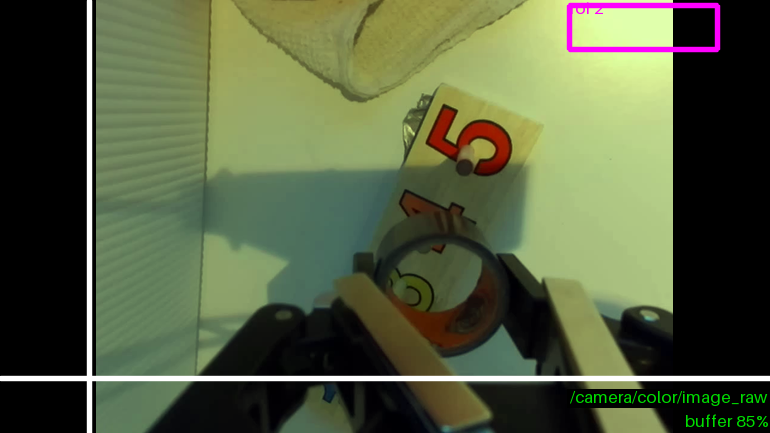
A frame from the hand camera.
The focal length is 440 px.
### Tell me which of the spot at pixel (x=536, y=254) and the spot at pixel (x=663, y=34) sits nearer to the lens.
The spot at pixel (x=663, y=34) sits closer.

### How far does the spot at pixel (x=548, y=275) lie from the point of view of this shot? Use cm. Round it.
It's 24 centimeters away.

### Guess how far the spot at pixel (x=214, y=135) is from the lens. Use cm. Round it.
Its depth is about 27 centimeters.

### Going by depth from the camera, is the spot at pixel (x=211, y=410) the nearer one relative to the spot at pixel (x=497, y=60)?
Yes

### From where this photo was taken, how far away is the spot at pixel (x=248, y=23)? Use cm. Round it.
Looks like 24 centimeters.

